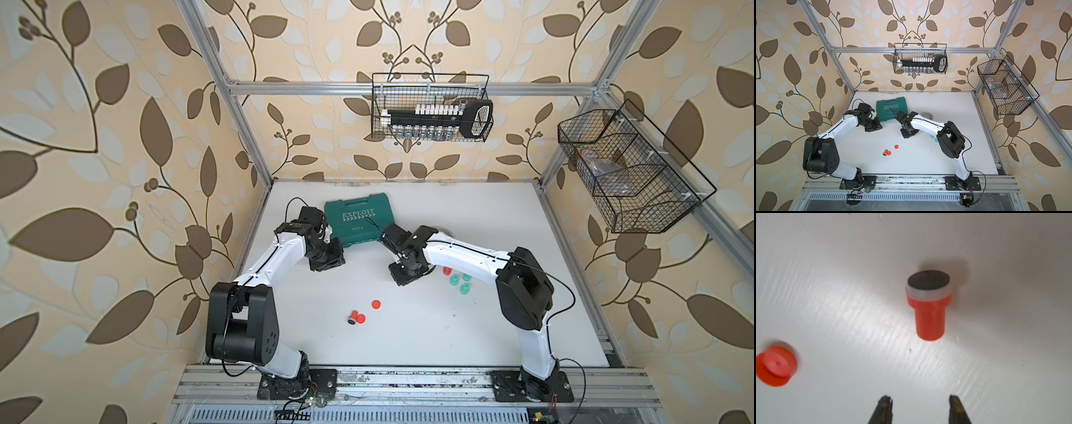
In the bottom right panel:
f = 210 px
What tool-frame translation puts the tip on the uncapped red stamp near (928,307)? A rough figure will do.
right: 0 centimetres; up: 3 centimetres; forward: 3 centimetres
